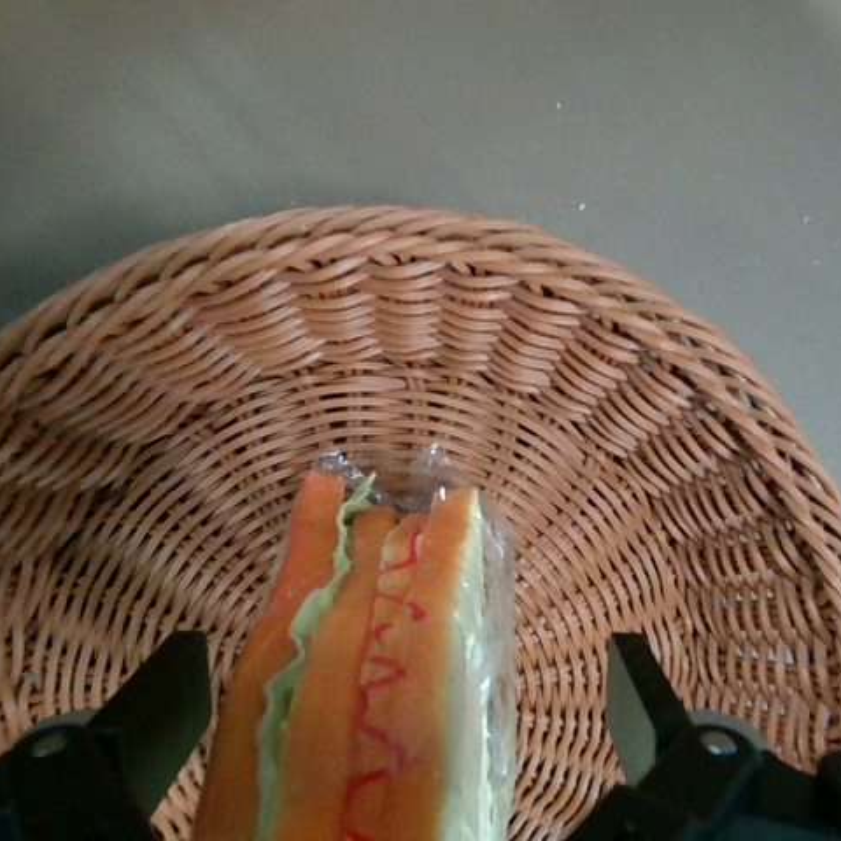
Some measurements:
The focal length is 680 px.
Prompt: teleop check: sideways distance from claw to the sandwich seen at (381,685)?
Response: 4 millimetres left

